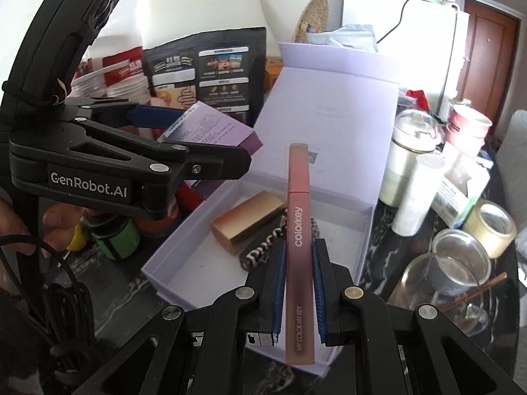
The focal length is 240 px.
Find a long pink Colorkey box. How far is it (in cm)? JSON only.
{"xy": [298, 228], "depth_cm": 12.5}
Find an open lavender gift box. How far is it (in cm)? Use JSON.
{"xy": [178, 267], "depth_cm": 28.3}
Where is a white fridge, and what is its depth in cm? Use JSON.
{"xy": [402, 43], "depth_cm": 74.9}
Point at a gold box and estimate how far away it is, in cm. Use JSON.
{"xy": [247, 224], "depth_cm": 31.0}
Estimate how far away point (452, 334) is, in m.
0.050
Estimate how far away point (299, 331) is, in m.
0.098
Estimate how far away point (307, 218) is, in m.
0.128
